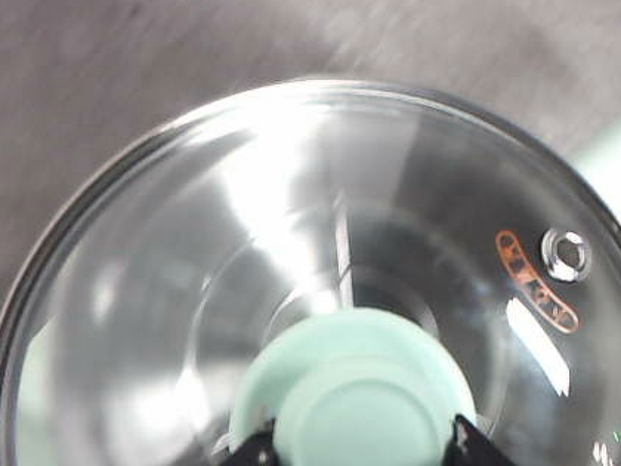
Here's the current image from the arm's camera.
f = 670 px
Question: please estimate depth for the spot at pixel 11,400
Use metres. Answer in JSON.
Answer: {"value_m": 0.150}

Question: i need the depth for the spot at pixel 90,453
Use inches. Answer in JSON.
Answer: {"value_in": 6.4}

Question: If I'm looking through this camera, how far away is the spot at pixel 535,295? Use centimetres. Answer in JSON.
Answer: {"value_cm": 16.6}

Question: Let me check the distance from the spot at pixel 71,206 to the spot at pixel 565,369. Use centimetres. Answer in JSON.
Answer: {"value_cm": 12.5}

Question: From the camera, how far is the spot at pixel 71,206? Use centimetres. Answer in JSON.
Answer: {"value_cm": 15.7}

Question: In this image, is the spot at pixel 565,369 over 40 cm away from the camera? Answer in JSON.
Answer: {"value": false}

